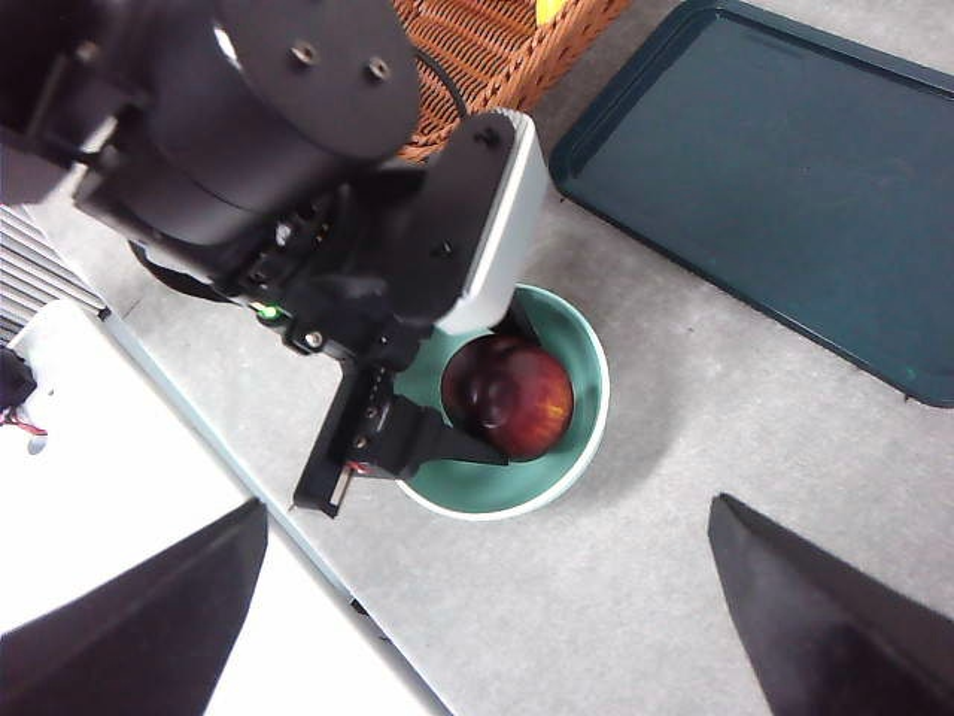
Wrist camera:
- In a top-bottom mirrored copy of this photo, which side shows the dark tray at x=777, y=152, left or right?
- right
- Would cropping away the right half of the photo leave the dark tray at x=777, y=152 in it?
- no
